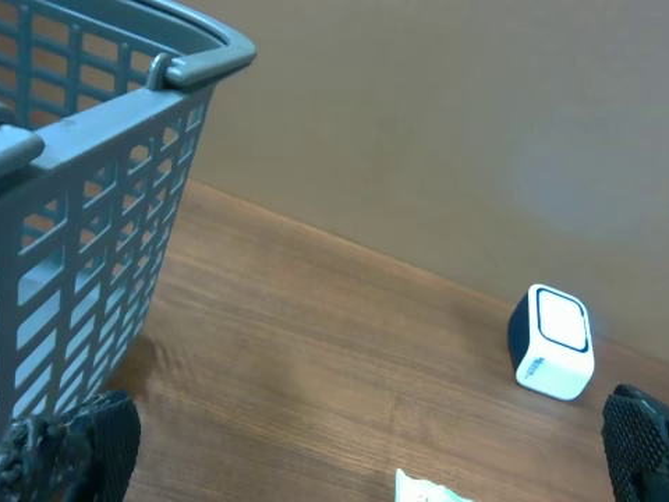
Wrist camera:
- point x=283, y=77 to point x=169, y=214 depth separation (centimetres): 29
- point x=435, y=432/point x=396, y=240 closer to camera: point x=435, y=432
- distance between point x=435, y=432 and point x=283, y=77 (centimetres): 48
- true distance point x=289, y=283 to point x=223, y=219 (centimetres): 15
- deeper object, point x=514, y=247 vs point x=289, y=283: point x=514, y=247
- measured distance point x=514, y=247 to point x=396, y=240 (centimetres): 18
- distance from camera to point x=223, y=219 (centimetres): 65
